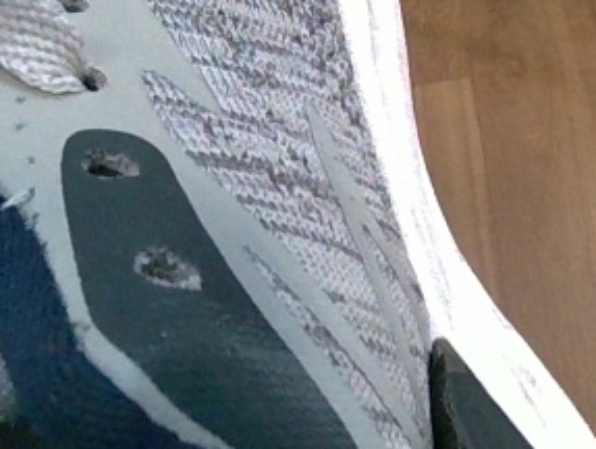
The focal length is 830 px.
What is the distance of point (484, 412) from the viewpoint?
8.1 centimetres

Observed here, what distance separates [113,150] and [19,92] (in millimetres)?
11

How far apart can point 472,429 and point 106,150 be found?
4.2cm

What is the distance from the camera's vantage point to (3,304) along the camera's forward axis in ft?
0.22

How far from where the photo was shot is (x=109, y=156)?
0.247 ft

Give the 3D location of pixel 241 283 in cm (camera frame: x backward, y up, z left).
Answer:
(-7.3, -0.5, 0.5)

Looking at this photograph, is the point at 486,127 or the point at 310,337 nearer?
the point at 310,337

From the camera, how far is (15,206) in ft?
0.23

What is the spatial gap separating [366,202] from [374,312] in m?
0.02

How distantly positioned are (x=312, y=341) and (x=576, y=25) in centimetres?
63.2

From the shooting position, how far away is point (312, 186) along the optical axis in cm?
8.8

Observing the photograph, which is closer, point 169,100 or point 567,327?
point 169,100

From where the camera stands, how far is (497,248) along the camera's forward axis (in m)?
0.59

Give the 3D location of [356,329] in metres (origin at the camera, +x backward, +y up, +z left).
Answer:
(-0.079, -0.010, -0.006)

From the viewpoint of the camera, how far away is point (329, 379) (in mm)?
74

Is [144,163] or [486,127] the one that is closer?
[144,163]

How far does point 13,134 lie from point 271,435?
1.37 inches

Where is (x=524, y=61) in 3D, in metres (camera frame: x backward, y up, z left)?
(-0.644, 0.129, -0.179)

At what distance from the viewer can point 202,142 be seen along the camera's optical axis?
0.269 feet

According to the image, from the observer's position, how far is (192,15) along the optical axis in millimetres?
95

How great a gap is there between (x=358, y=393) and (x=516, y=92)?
596 millimetres
